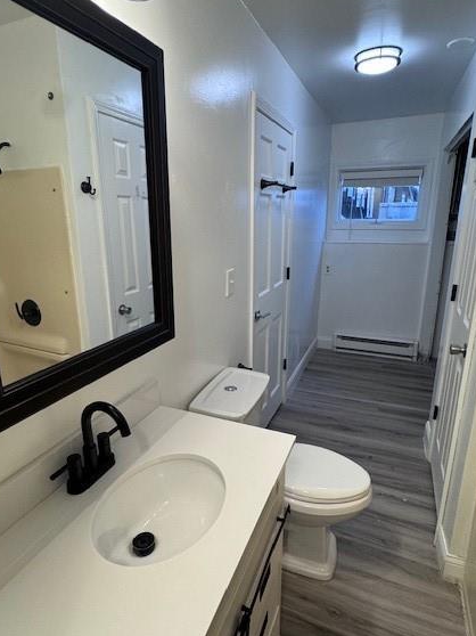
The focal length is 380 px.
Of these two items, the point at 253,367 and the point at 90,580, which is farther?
the point at 253,367

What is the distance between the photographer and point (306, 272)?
11.7ft

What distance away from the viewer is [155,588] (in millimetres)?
675

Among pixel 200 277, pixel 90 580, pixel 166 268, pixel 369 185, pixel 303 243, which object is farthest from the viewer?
pixel 369 185

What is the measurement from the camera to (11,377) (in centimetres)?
74

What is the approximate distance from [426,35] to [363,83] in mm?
759

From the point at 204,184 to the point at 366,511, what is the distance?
1839mm

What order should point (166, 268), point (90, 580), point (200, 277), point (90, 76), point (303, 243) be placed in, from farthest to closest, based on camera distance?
1. point (303, 243)
2. point (200, 277)
3. point (166, 268)
4. point (90, 76)
5. point (90, 580)

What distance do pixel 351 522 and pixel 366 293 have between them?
270 cm

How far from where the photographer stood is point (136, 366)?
3.89ft

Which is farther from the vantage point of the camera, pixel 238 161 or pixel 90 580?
pixel 238 161

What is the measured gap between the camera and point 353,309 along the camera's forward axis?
13.9 ft

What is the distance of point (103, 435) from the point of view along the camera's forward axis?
96 centimetres

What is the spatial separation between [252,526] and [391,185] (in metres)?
3.99

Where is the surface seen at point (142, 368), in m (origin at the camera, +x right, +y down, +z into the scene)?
(-0.31, 0.17, 1.22)

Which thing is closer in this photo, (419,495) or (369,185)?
(419,495)

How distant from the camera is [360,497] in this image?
4.84 ft

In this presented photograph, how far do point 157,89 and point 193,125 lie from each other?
288mm

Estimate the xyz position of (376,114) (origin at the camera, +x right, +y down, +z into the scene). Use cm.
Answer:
(129, -191, 357)

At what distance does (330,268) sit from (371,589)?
3166 millimetres

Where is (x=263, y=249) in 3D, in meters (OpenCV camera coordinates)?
(0.15, -0.41, 2.24)

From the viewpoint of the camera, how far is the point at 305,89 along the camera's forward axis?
2827 mm

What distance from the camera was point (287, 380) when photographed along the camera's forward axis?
3.15 metres
